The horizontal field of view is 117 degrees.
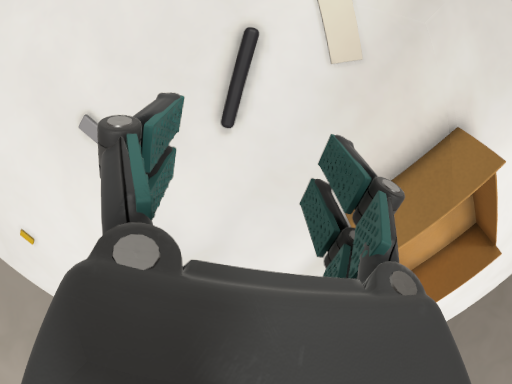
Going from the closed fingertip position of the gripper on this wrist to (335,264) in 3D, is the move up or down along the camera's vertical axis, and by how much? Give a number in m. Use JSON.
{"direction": "down", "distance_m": 0.045}

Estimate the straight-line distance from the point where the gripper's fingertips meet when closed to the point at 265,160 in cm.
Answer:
22.5

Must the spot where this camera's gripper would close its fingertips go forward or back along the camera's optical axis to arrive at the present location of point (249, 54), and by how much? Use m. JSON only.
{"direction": "forward", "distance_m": 0.125}

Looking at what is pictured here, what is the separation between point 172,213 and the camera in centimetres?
40.0

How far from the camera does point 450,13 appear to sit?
0.705 feet

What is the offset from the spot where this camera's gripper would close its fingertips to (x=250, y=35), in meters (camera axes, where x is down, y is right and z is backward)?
(-0.159, -0.002, -0.111)

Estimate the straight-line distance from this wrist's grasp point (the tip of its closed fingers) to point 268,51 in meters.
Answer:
0.206

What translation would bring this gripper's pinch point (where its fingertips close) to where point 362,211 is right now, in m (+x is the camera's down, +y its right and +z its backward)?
(0.022, 0.048, 0.030)

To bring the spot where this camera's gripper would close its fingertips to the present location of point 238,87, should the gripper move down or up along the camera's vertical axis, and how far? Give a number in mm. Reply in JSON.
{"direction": "up", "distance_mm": 108}

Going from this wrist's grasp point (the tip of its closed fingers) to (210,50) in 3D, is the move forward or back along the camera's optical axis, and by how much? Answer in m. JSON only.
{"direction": "forward", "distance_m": 0.132}

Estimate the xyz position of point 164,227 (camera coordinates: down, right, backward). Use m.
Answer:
(0.062, -0.161, -0.417)

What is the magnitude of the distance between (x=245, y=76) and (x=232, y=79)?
0.016 metres

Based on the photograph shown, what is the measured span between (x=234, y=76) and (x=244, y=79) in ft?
0.040

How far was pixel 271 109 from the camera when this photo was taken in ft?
1.011

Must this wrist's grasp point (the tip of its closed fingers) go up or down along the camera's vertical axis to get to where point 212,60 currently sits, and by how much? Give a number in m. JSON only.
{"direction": "up", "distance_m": 0.143}

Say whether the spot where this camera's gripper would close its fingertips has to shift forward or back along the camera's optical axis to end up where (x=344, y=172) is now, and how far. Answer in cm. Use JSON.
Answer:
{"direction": "back", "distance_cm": 1.7}

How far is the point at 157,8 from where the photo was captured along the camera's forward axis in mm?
223

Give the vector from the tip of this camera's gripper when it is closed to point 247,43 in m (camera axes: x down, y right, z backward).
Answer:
(-0.151, -0.006, -0.117)

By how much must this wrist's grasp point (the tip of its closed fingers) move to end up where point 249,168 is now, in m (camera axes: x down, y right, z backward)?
(-0.020, -0.006, -0.229)

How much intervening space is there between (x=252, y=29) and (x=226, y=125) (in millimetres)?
122
